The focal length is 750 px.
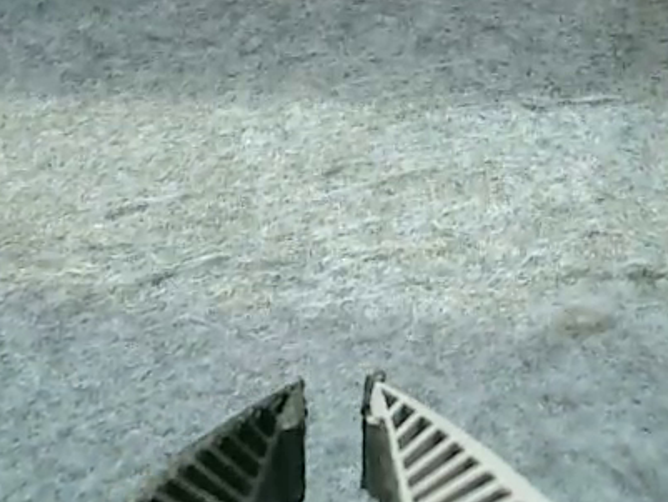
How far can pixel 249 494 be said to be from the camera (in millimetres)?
102

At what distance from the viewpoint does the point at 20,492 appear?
17.7 centimetres

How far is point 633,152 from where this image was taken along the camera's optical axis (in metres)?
0.221

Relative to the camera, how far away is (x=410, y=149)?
22.7cm

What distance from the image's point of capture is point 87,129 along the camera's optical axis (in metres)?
0.240

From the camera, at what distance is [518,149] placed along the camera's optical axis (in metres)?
0.225

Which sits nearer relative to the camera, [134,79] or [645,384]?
[645,384]

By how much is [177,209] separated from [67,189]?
1.38 inches

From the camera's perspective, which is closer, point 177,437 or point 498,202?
point 177,437

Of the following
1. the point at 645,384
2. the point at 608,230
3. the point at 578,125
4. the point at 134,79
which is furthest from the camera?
the point at 134,79

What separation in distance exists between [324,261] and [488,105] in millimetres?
75

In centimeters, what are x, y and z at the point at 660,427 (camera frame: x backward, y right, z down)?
(-17.5, 7.7, 4.2)

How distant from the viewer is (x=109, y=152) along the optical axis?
234 millimetres

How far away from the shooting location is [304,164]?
0.227 metres

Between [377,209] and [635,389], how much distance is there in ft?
0.275

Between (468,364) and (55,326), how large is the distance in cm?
10.9

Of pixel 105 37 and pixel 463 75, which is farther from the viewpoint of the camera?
pixel 105 37

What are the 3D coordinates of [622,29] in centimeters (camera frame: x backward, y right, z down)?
(-25.0, 9.5, -7.3)

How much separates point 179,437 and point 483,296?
0.086 meters

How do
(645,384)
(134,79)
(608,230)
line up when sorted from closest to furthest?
(645,384) → (608,230) → (134,79)

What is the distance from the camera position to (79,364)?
19.5cm

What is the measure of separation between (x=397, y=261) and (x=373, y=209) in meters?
0.019

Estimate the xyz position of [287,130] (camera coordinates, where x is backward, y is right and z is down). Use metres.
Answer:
(-0.235, -0.014, -0.037)
